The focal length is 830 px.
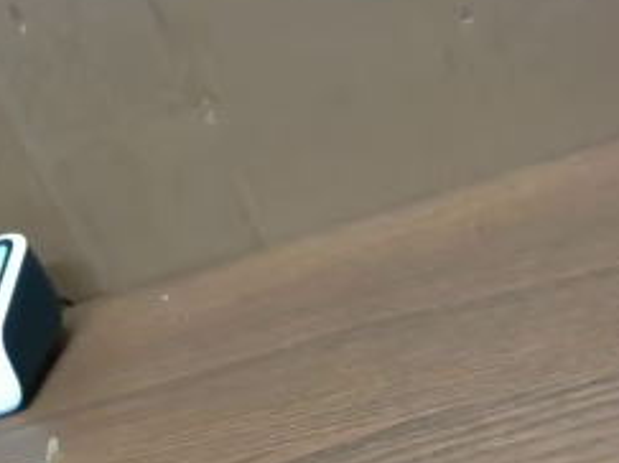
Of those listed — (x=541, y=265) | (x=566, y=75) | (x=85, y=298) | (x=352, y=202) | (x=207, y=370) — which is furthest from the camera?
(x=85, y=298)

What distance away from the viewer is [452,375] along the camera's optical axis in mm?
419

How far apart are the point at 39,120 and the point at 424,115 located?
29.0 cm

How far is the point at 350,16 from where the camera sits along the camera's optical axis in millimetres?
577

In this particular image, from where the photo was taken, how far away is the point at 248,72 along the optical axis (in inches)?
23.60

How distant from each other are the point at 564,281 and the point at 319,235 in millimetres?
222

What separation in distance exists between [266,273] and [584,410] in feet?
0.965

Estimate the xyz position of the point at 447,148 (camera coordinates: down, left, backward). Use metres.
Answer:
(-0.059, -0.098, -0.610)

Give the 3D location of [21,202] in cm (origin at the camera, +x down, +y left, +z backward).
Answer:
(-2.3, 23.4, -66.2)

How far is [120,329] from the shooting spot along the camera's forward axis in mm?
620

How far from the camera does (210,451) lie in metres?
0.434

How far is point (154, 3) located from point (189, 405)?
0.930ft

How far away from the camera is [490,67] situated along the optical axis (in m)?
0.583

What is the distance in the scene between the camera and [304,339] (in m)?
0.505

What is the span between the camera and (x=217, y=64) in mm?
600

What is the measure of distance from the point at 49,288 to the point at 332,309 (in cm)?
24.4

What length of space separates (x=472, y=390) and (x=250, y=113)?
0.292m

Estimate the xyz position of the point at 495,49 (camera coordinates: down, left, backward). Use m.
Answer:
(-0.122, -0.125, -0.577)

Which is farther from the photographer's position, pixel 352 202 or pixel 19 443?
pixel 352 202

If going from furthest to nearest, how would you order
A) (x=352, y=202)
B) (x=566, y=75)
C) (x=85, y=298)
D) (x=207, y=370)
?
(x=85, y=298)
(x=352, y=202)
(x=566, y=75)
(x=207, y=370)

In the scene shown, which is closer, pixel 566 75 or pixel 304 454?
pixel 304 454

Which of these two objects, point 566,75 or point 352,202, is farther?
point 352,202

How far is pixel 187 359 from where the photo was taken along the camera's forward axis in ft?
1.759
